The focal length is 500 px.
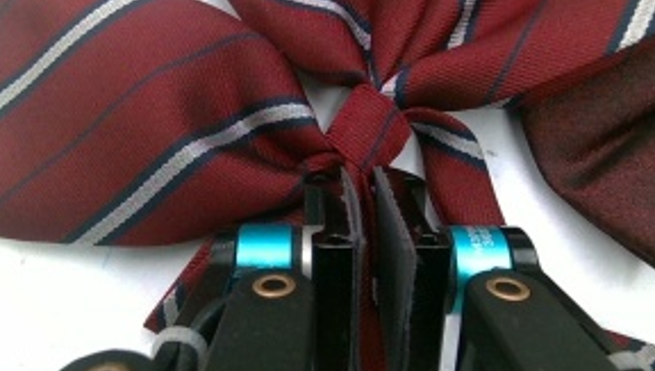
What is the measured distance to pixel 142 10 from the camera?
94mm

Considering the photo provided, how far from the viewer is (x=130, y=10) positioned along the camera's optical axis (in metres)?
0.095

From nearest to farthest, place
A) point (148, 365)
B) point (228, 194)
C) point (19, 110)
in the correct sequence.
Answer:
point (148, 365) < point (228, 194) < point (19, 110)

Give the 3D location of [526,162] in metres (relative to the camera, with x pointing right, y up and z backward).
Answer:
(0.047, 0.005, -0.117)

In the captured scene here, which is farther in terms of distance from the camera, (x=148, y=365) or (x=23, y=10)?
(x=23, y=10)

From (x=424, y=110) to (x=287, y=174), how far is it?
0.028 m

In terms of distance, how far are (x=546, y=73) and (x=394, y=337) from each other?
0.172ft

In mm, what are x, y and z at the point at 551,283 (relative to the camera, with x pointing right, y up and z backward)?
(34, -15, -75)

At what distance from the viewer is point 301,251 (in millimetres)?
74

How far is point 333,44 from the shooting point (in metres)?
0.093

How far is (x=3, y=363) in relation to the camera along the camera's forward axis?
0.369 ft

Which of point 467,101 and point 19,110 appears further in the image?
point 19,110

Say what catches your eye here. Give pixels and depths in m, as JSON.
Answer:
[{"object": "knot", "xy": [367, 128], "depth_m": 0.094}]

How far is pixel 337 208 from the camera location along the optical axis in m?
0.084

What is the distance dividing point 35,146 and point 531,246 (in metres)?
0.104

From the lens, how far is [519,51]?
88 mm

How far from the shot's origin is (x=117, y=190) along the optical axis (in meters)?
0.090

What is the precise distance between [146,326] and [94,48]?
0.061 m
